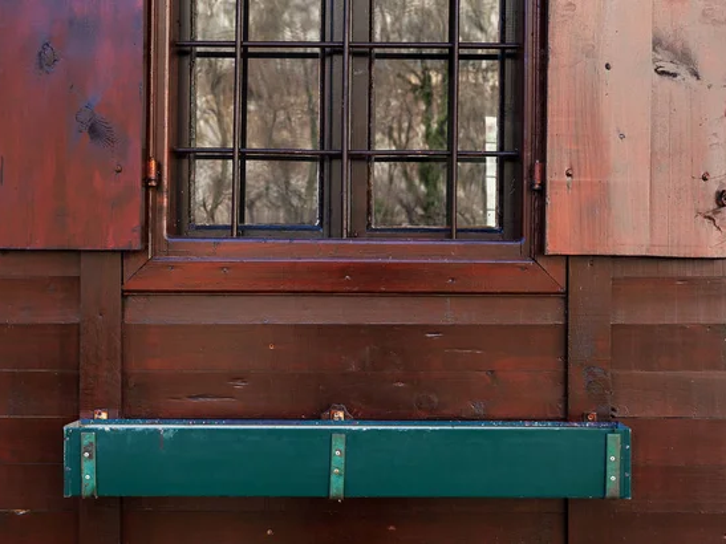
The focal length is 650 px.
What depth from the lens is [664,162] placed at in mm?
2099

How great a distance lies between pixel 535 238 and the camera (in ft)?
7.02

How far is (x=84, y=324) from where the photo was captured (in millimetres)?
2100

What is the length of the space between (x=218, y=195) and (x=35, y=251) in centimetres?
63

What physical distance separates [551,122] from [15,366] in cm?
194

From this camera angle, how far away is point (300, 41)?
2.22 metres

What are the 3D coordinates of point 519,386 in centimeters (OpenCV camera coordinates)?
(52, 38, 215)

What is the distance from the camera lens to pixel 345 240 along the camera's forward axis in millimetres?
2148

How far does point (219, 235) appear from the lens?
2.25 m

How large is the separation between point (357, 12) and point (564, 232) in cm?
103

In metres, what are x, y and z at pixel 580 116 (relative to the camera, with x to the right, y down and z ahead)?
(0.70, -0.50, 2.09)

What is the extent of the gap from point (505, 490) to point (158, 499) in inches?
44.4

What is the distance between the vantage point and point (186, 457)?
1.98 m

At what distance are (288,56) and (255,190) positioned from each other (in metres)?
0.49

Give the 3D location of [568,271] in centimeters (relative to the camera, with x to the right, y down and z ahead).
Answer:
(67, 0, 213)

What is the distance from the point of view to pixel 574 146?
210 centimetres

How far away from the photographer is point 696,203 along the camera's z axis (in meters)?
2.10

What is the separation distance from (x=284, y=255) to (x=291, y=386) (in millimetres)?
435
